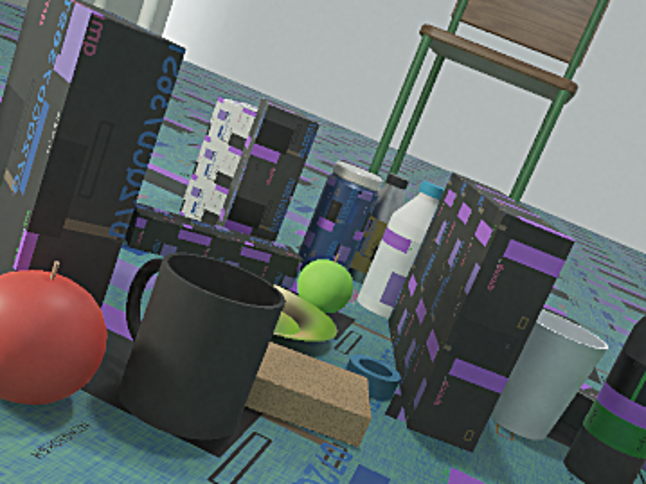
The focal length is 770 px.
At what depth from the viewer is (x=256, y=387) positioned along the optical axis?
537 mm

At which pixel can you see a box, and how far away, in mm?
[69, 144], 458 mm

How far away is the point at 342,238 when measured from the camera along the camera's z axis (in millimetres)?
961

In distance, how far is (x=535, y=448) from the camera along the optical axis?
0.680 meters

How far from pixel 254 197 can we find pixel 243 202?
0.56 inches

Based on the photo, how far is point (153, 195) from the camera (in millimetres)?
1074

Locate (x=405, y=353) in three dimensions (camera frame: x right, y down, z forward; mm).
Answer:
(79, 107, 732)

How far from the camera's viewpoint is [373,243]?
1.030 m

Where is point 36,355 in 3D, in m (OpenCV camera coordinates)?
(-0.150, 0.060, 0.404)

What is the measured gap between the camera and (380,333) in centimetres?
84.6

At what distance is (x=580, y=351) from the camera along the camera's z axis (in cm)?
66.9

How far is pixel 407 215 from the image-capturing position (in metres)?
0.908

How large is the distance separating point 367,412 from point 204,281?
15.0 cm
